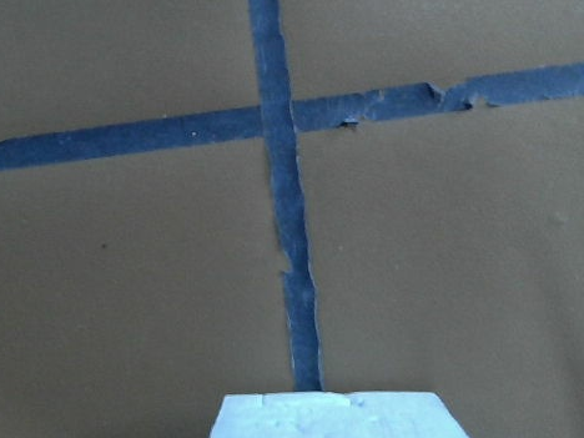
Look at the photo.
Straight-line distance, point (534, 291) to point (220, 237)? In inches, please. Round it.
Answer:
4 inches.
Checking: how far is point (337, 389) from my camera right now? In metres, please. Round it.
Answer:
0.18 metres.
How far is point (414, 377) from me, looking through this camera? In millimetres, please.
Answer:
175 millimetres.
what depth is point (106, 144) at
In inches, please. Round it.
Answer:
7 inches.
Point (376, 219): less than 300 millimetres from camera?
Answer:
Yep.
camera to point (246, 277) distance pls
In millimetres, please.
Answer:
178 millimetres.
